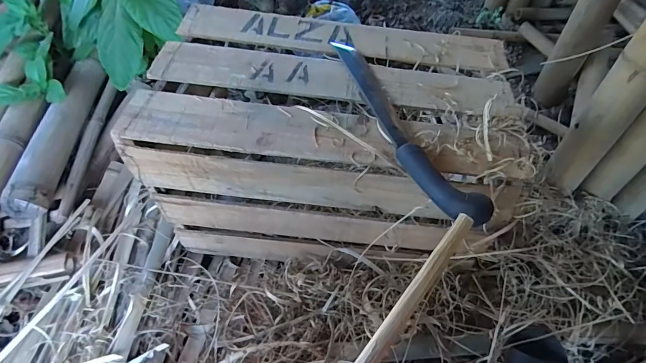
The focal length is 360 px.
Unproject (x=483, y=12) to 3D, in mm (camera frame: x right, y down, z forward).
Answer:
(609, -637, 1361)

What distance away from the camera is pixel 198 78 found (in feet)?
1.976

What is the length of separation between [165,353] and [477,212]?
2.033ft

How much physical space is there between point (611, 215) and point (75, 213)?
1205mm

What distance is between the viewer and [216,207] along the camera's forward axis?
25.17 inches

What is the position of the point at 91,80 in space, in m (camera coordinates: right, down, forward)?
(-0.598, -0.261, 0.993)

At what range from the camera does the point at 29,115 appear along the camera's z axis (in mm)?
918

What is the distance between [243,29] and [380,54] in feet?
0.821

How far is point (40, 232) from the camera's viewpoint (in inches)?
30.94

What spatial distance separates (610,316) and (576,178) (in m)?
0.304

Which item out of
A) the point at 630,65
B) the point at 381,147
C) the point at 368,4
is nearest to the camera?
the point at 381,147

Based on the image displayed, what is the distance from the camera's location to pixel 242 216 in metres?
0.653

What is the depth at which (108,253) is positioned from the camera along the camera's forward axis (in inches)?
31.23

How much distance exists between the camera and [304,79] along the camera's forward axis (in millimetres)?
596

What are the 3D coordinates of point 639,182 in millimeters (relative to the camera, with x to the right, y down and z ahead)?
(697, 3, 761)

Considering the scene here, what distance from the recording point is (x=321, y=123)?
1.777 ft

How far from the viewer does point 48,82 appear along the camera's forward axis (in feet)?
3.007

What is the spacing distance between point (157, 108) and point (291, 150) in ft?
0.700

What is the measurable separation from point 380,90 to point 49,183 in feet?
2.373

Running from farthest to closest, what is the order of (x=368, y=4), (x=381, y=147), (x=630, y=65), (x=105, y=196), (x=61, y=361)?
(x=368, y=4) > (x=105, y=196) > (x=61, y=361) > (x=630, y=65) > (x=381, y=147)

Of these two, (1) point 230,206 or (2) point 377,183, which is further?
(1) point 230,206

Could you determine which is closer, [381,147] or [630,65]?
[381,147]

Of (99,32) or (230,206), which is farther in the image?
(99,32)
